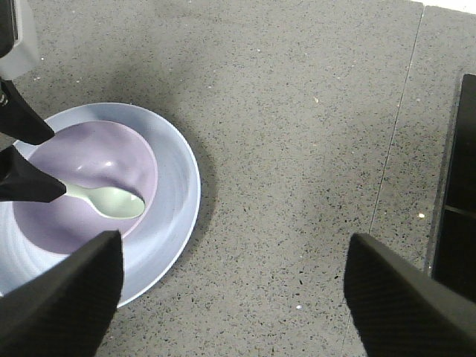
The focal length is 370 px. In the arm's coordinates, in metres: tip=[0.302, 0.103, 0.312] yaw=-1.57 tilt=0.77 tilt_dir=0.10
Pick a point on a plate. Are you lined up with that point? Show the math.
Plate: at (152, 247)
Where the gripper would land if lowered vertically: (258, 302)
Gap right in the picture ~ -0.104 m
Gap up in the picture ~ 0.050 m
Picture right, in the arm's axes = (cos(yaw), sin(yaw)) = (cos(-1.57), sin(-1.57)) = (0.001, -1.000)
Picture up, in the arm's axes = (-sin(yaw), cos(yaw)) = (1.000, 0.001)
Move = gap right * picture right + gap up * picture up = -0.104 * (0.001, -1.000) + 0.050 * (1.000, 0.001) = (0.050, 0.104) m
New position = tip + move = (0.302, 0.103) + (0.050, 0.104) = (0.352, 0.207) m
Length of the move = sqrt(0.050**2 + 0.104**2) = 0.115 m
Lined up (within 0.02 m)? 0.115 >= 0.02, so no
